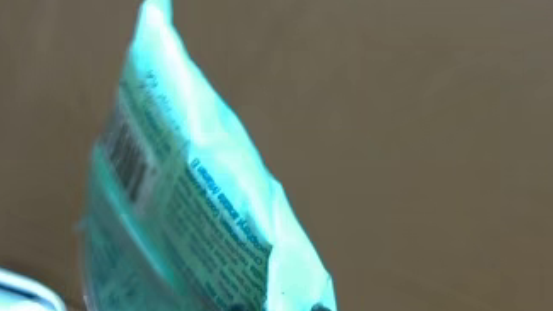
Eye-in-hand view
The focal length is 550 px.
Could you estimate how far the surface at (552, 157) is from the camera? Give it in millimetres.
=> Estimated at 395 mm.
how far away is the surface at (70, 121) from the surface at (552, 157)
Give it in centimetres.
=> I'd say 35.5 cm.
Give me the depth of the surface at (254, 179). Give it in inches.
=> Looks like 4.0 in.
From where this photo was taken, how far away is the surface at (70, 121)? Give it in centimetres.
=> Maybe 41.6 cm.
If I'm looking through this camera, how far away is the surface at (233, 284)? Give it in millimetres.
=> I'd estimate 97 mm.
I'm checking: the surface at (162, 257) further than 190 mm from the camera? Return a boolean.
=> False
